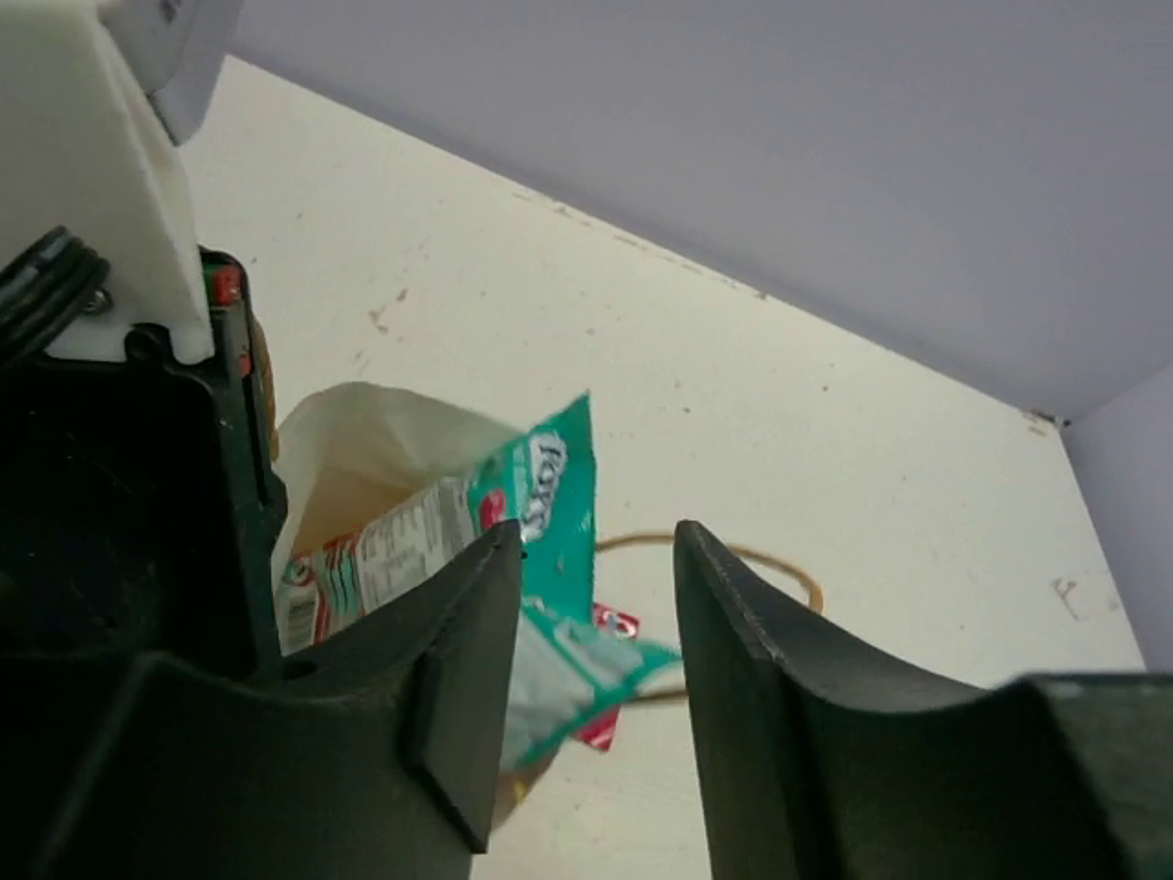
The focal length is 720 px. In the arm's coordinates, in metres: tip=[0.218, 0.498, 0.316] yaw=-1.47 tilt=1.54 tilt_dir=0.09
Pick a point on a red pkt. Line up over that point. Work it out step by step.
Red pkt: at (596, 741)
Going straight down, the gripper lands at: (373, 819)
Offset right in the picture ~ 0.125 m
Offset up in the picture ~ 0.054 m
Picture right, in the arm's axes = (cos(yaw), sin(yaw)) = (cos(-1.47), sin(-1.47)) = (0.101, -0.995)
Picture up, in the arm's axes = (-sin(yaw), cos(yaw)) = (0.995, 0.101)
Move = offset right * picture right + offset up * picture up = 0.125 * (0.101, -0.995) + 0.054 * (0.995, 0.101) = (0.066, -0.119) m
New position = tip + move = (0.218, 0.498) + (0.066, -0.119) = (0.284, 0.379) m
Distance to move = sqrt(0.066**2 + (-0.119)**2) = 0.136 m
Lined up to begin with (within 0.02 m)? 0.136 >= 0.02, so no
